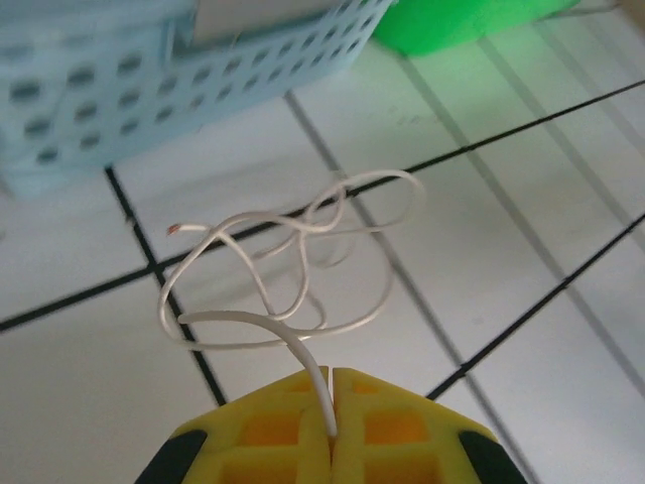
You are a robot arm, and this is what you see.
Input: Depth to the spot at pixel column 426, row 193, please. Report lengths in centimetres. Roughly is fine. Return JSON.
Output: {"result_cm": 22}
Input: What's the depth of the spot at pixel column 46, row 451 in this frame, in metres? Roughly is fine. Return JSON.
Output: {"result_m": 0.12}
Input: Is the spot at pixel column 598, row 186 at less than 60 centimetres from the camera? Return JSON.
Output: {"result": true}
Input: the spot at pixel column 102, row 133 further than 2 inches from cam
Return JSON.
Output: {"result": true}
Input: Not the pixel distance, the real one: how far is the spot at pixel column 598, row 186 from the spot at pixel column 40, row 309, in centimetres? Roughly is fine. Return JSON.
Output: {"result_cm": 35}
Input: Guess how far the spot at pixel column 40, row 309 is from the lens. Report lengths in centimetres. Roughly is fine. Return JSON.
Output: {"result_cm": 13}
